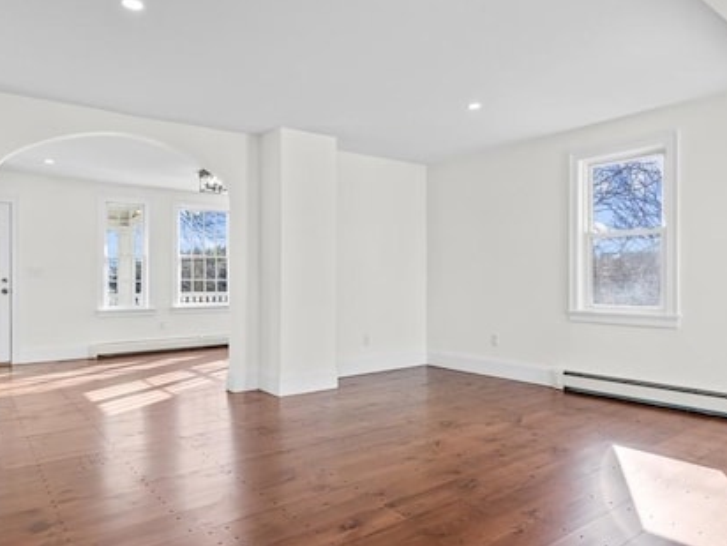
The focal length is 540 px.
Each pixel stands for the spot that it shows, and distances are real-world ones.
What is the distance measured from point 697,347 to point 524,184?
92.3 inches

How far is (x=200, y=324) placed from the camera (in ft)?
29.2

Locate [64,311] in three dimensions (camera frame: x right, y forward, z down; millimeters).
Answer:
(-4255, 7614, 552)

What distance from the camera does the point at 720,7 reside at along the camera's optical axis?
2416 mm

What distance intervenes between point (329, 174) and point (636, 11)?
331 cm

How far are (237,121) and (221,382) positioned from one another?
2833 millimetres

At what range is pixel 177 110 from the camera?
473cm

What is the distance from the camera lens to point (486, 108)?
474cm

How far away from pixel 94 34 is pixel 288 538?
3.03 meters

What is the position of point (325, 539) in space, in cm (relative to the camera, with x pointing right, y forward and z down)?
(-17, 239, 119)

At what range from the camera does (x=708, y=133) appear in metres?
4.51

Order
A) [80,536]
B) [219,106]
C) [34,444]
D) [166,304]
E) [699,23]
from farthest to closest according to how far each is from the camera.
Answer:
[166,304] → [219,106] → [34,444] → [699,23] → [80,536]

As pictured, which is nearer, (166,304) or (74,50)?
(74,50)

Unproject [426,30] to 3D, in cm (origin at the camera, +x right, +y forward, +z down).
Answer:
(37, 324, -145)

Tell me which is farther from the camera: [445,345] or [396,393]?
[445,345]

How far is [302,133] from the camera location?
5496 millimetres

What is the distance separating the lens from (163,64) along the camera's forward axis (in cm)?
369

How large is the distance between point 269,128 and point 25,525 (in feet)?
12.9

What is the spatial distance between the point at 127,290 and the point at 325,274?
165 inches

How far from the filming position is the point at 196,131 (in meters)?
5.26

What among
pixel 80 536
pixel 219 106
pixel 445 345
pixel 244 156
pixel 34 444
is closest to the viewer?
pixel 80 536

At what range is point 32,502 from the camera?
2.79 meters

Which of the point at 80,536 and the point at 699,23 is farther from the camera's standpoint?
the point at 699,23
